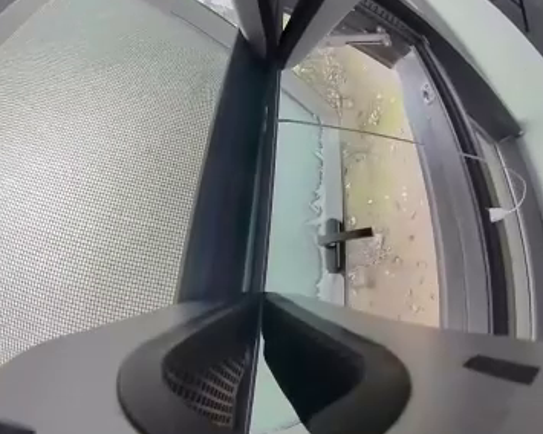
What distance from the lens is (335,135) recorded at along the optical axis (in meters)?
0.616

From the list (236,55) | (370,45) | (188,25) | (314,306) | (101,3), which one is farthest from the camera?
(370,45)

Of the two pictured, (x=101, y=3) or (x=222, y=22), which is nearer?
(x=101, y=3)

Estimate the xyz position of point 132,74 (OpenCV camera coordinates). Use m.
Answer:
(-0.224, -0.226, 0.290)

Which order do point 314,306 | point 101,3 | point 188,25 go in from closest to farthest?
point 314,306 → point 101,3 → point 188,25

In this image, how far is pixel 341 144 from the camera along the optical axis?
615mm

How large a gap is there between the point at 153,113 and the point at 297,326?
0.358m

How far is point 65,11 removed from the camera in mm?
202

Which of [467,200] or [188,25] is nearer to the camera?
[467,200]

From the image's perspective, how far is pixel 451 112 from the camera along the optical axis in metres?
0.327

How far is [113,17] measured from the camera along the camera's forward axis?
0.265 metres

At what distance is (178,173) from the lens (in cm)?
32.7

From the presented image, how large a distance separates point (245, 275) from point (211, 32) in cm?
53.5

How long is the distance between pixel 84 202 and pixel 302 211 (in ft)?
1.343

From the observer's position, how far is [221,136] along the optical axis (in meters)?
0.124

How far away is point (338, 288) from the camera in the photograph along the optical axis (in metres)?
0.498

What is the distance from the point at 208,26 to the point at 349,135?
478mm

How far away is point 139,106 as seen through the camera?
0.296 metres

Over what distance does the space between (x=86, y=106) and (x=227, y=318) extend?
338 millimetres

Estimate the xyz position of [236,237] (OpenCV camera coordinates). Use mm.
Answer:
(-19, 11, 123)

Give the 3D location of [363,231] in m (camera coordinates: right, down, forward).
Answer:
(0.173, 0.030, 0.428)

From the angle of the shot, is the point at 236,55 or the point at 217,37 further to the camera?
the point at 217,37

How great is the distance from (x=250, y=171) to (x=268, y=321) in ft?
0.265
